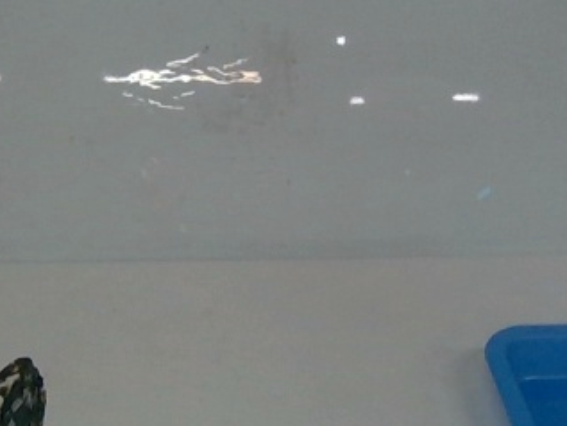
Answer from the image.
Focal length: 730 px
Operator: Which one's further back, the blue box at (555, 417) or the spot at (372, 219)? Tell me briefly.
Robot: Probably the spot at (372, 219).
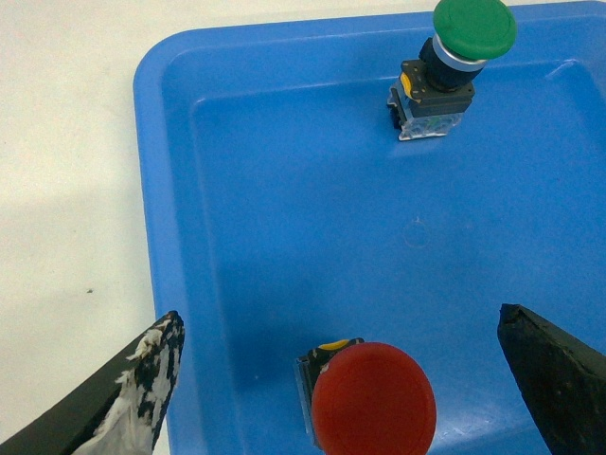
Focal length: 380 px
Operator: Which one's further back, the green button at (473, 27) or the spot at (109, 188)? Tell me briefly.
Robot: Probably the spot at (109, 188).
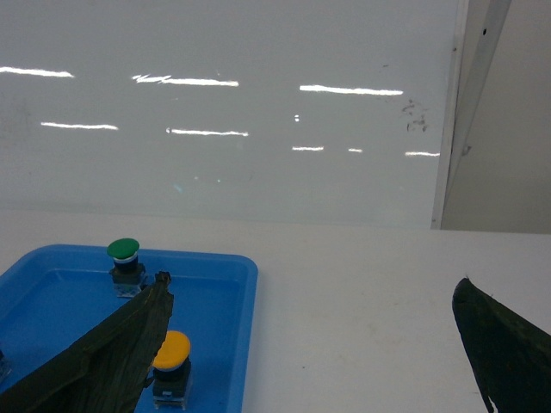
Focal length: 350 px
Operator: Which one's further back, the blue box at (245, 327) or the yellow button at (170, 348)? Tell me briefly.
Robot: Probably the blue box.
